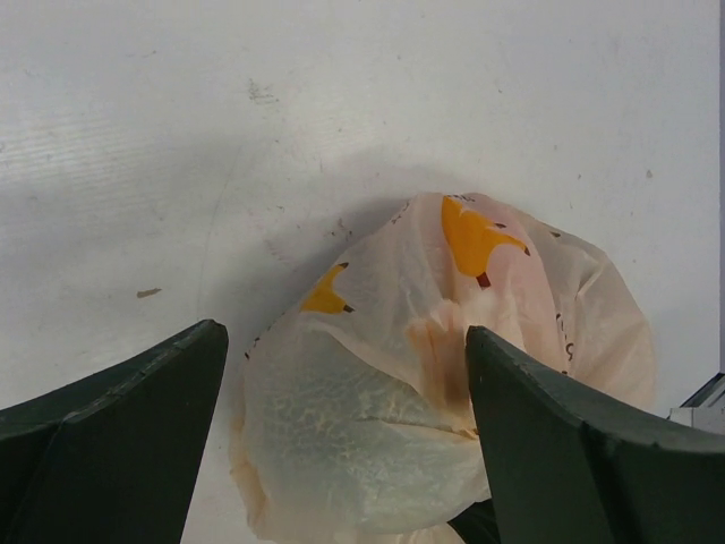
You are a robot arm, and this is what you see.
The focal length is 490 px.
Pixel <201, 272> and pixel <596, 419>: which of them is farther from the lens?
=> pixel <201, 272>
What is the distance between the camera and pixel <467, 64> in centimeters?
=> around 37.2 cm
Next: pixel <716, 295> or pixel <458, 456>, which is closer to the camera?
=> pixel <458, 456>
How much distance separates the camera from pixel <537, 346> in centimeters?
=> around 22.7 cm
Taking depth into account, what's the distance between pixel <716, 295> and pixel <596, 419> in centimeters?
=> around 75.1 cm
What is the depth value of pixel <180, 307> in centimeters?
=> around 27.2 cm
